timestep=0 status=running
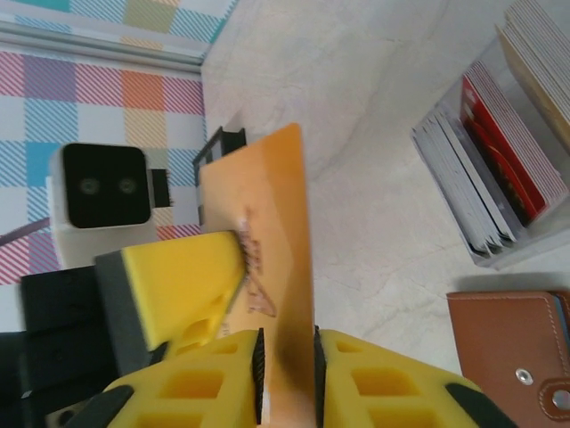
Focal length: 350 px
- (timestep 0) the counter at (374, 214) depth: 34.7cm
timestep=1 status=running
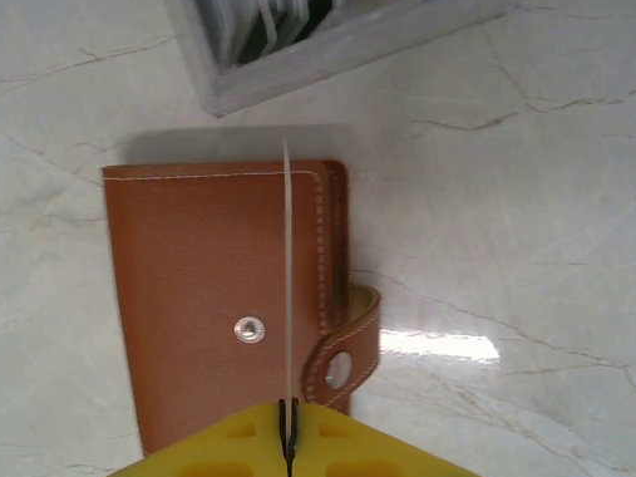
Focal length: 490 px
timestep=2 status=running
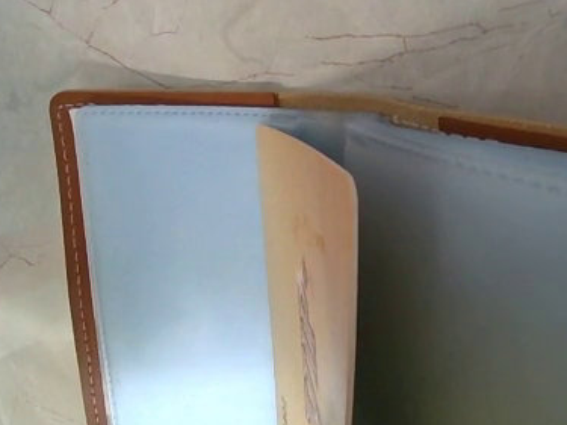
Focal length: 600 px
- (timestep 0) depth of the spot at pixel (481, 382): 24.2cm
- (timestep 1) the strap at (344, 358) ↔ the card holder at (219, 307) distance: 4.4cm
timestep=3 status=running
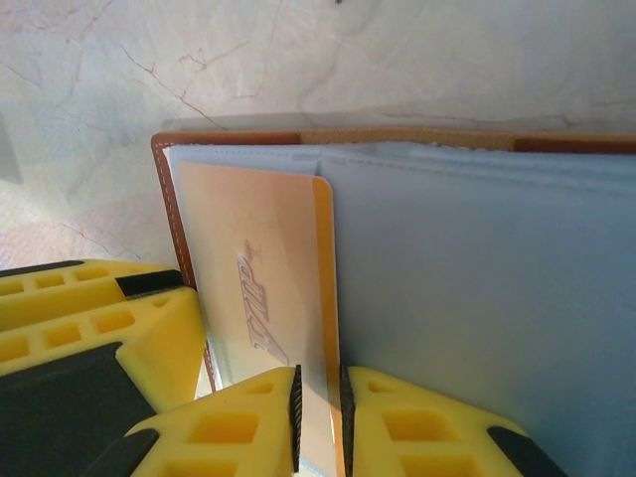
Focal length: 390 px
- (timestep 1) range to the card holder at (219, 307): 15.4cm
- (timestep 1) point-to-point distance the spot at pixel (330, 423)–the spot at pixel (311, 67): 10.8cm
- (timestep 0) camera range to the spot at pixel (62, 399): 13.4cm
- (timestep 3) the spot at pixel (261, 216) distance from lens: 9.1cm
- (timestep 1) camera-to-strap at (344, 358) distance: 13.6cm
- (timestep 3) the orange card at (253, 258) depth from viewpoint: 9.8cm
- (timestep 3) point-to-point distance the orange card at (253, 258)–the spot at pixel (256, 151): 2.7cm
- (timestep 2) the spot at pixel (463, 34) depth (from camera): 9.0cm
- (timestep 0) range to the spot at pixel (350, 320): 38.5cm
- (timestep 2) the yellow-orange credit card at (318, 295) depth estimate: 9.1cm
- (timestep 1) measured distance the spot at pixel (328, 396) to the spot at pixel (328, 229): 4.7cm
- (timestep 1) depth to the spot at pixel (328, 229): 14.6cm
